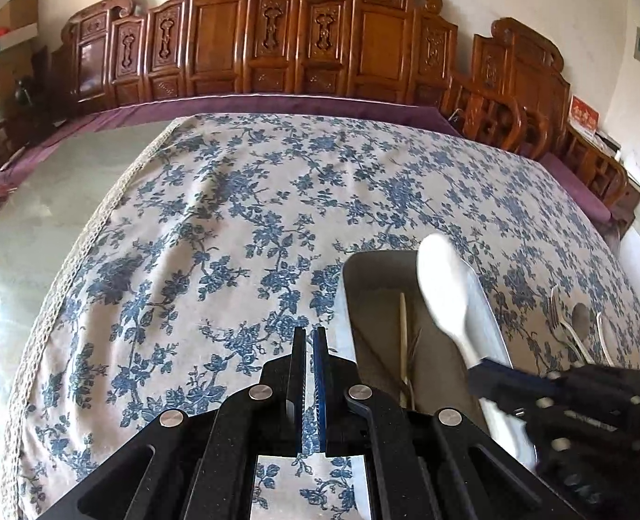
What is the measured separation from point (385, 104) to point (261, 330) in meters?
1.126

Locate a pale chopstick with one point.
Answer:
(402, 334)

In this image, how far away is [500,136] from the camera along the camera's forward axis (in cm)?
74.9

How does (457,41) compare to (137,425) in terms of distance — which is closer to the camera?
(137,425)

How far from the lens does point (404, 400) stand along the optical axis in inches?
7.83

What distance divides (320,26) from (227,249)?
1.144 meters

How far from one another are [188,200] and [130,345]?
20.1 centimetres

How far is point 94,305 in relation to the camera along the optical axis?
0.702 feet

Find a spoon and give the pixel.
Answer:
[580, 317]

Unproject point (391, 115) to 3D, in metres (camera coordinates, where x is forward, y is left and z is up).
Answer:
(0.959, -0.273, 0.544)

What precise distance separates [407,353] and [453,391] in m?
0.054

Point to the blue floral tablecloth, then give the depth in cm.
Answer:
(216,226), 31.0 cm

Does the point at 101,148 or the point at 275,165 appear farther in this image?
the point at 101,148

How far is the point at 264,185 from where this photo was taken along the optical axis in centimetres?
37.0

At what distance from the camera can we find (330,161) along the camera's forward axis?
432mm

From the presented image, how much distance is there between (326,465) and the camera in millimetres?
162

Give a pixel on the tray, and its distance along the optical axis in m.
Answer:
[352, 273], 0.232 m

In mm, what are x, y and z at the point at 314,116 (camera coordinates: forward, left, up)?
(566, 10, 310)

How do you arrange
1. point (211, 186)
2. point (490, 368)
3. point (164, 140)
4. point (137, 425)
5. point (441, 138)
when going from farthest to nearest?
point (441, 138) > point (164, 140) > point (211, 186) > point (137, 425) > point (490, 368)

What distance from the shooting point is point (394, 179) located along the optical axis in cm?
41.7

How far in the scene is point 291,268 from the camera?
28.0cm
